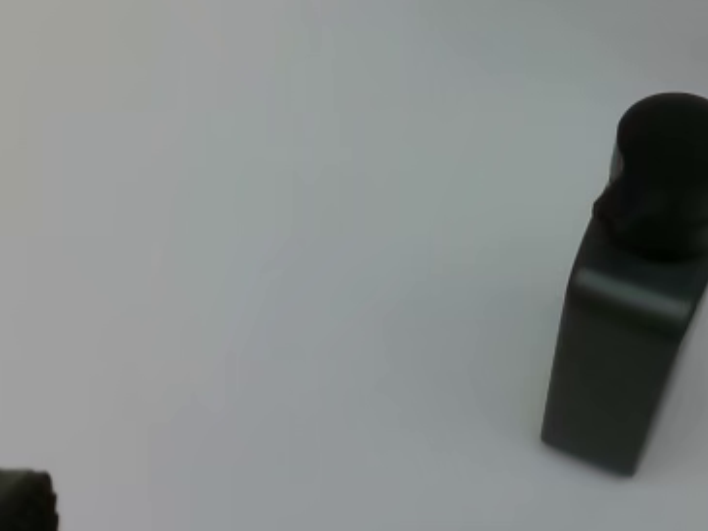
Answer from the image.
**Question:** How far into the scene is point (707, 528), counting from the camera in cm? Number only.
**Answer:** 38.5

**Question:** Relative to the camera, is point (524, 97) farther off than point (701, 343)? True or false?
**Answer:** True.

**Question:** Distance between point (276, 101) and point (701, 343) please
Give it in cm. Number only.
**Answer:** 19.8

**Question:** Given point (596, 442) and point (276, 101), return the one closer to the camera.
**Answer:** point (596, 442)

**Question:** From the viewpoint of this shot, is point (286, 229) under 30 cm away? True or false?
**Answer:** False.

